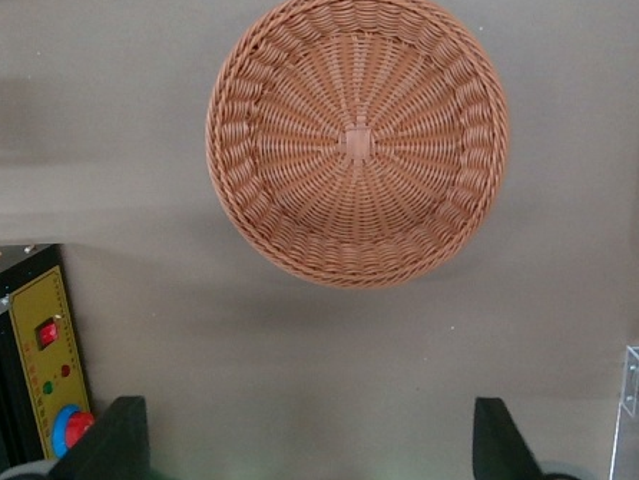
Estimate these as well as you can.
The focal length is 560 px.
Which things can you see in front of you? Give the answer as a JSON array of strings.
["woven basket", "black box with a yellow control panel", "clear plastic object", "grey surface", "black gripper fingers"]
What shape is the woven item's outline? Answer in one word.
Round
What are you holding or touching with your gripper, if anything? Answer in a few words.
Nothing, the gripper is empty.
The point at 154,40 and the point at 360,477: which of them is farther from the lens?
point at 360,477
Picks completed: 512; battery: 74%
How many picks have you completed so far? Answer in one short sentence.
I have completed 512 picks.
